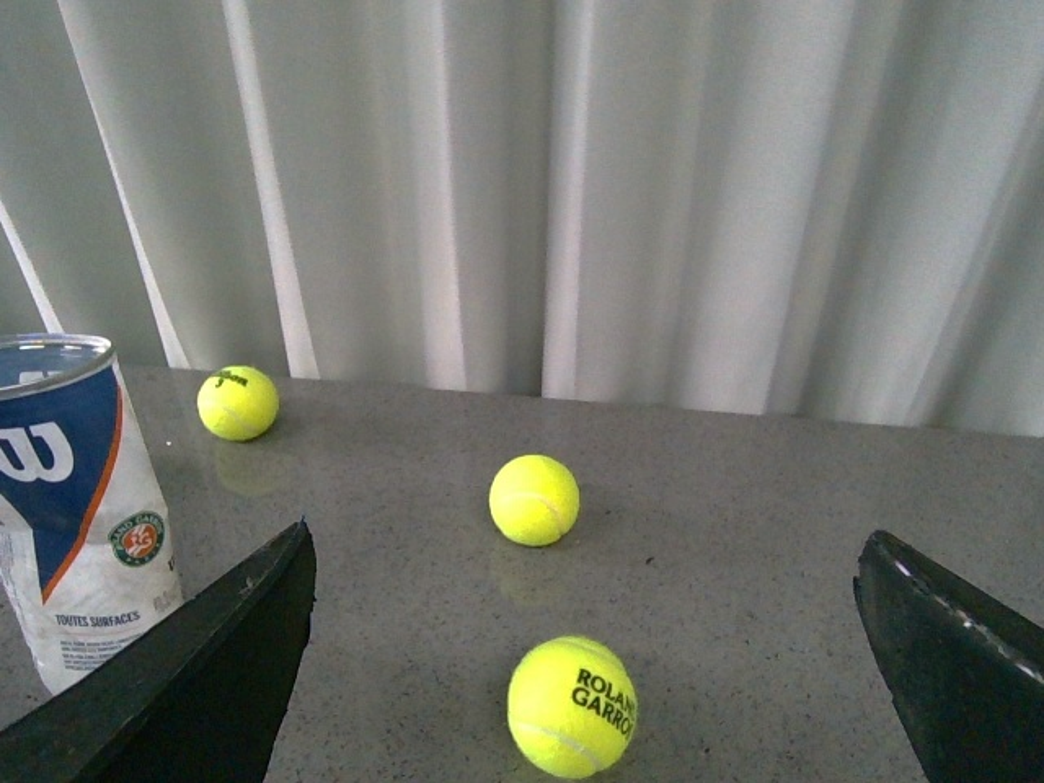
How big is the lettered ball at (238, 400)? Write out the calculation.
Physical size ≈ 6.7 cm
Endpoints: (238, 366), (238, 439)
Size in the image = 439 − 366 = 73 px
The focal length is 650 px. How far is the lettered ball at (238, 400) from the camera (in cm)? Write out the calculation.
Depth = focal length × physical size / size in the image = 650 × 6.7 / 73 = 59.7 cm
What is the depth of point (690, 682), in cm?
39.1
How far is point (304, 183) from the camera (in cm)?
60.3
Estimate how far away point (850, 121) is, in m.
0.540
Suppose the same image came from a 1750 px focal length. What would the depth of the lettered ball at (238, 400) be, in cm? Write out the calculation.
Depth = focal length × physical size / size in the image = 1750 × 6.7 / 73 = 160.6 cm
